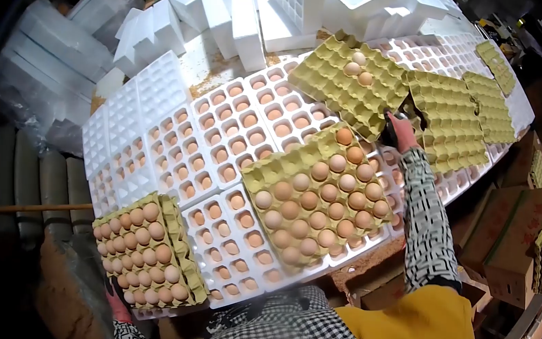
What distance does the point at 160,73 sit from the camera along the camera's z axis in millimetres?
631

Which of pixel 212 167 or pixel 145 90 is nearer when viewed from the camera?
pixel 212 167

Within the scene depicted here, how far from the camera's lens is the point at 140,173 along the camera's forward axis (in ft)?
1.86

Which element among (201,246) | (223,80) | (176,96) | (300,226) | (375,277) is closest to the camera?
(300,226)

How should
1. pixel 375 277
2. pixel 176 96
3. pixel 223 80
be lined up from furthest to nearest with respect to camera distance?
1. pixel 375 277
2. pixel 223 80
3. pixel 176 96

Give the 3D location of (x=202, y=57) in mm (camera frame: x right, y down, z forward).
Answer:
(-271, -434, 696)

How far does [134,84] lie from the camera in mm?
626

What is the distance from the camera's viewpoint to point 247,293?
48.9 cm

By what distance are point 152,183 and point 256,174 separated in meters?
0.34

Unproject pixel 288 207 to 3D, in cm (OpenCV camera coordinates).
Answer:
(4.0, 8.9, 47.8)

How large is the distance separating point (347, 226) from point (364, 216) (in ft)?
0.16

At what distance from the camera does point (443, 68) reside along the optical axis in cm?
53.2

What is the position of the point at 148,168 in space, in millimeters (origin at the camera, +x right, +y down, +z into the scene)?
(-381, -8, 570)

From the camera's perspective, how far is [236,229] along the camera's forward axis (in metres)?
0.52

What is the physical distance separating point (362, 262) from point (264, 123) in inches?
44.14

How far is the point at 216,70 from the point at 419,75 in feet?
2.19

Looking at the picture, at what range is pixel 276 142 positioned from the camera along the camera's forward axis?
21.36 inches

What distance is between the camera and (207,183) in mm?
569

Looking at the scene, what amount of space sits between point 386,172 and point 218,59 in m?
0.68

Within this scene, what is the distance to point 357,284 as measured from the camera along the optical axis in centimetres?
116.2

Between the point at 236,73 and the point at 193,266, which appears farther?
the point at 236,73

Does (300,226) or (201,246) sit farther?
(201,246)

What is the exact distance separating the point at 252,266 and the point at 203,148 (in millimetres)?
344
